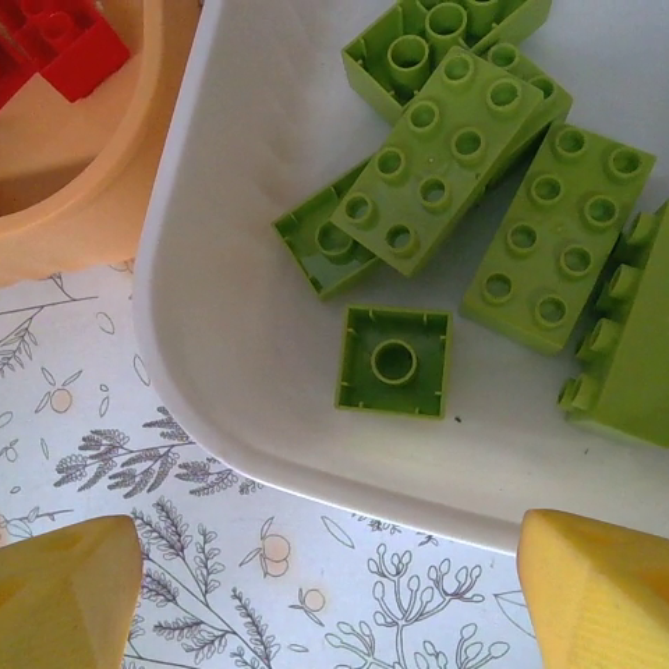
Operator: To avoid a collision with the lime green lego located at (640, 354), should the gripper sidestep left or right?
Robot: left
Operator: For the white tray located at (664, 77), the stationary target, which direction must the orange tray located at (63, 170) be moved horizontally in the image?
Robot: right
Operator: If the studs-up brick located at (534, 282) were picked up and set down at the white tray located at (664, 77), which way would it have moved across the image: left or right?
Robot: right
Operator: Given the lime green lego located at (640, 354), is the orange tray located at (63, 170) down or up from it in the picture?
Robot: up
